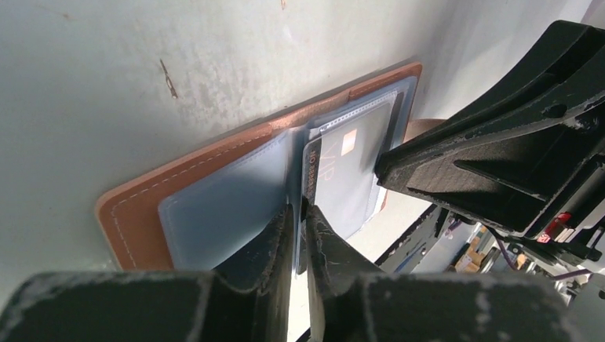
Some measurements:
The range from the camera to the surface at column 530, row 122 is 15 cm.
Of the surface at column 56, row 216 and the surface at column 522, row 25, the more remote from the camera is the surface at column 522, row 25.
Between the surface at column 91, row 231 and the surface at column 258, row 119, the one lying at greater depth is the surface at column 258, row 119.
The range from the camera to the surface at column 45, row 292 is 3 cm.
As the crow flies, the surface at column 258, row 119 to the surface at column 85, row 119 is 5 cm.
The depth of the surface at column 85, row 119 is 7 cm.
